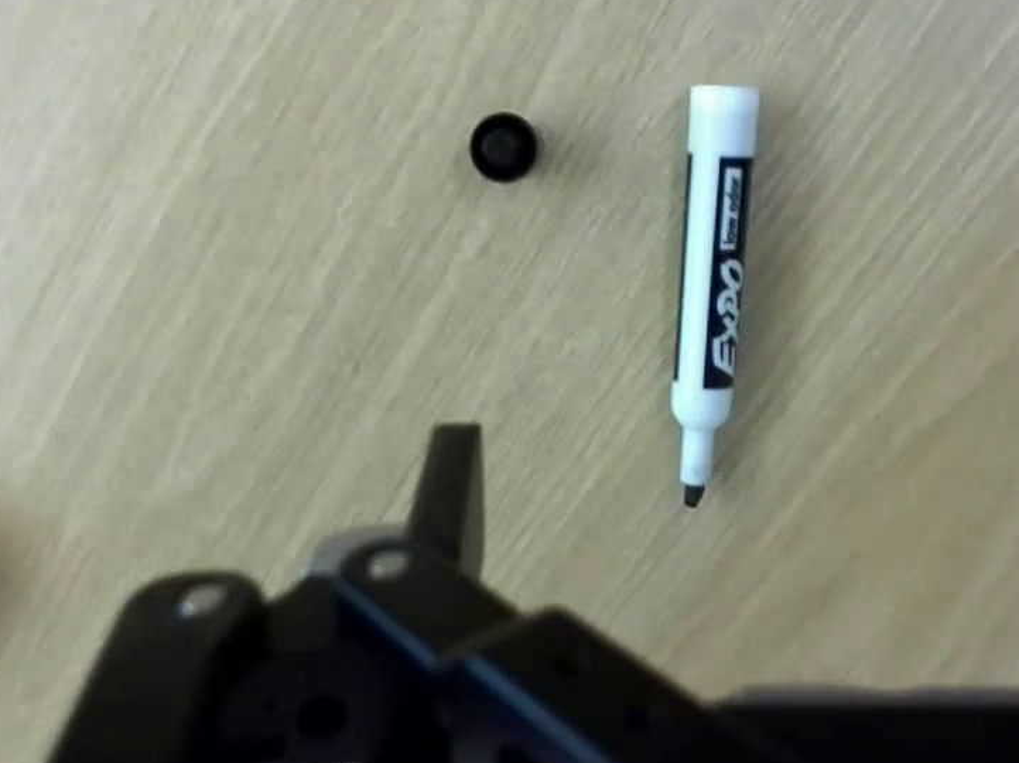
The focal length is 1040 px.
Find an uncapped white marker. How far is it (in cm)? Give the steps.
Position in the image: (714, 260)
Opposite edges: (693, 505), (725, 86)
Size in the image = √((725 - 693)² + (505 - 86)²) = 420 px
Physical size ≈ 12.2 cm
Distance = focal length · physical size / size in the image = 1040 · 12.2 / 420 = 30.2 cm
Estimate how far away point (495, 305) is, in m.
0.319
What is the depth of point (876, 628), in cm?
32.0
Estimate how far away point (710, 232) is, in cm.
28.7
